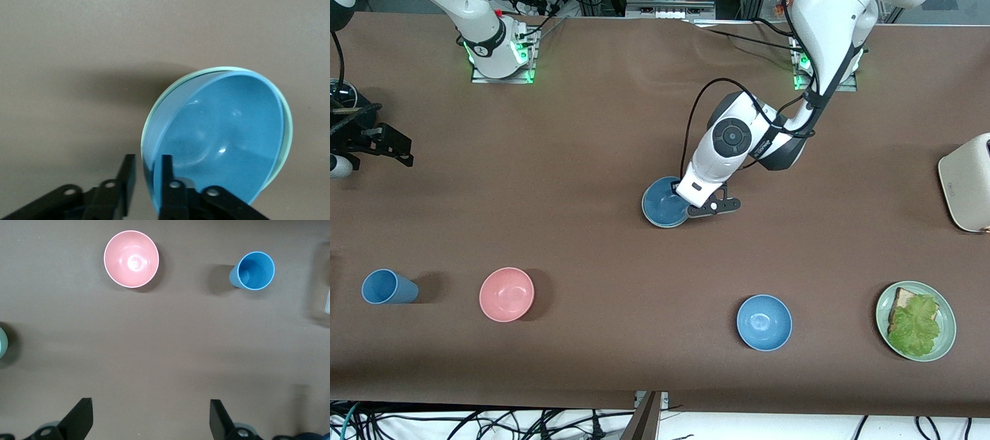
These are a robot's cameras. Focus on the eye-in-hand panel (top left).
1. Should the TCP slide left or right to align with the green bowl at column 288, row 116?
right
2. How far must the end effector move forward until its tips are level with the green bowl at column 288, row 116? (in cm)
about 6.3 cm
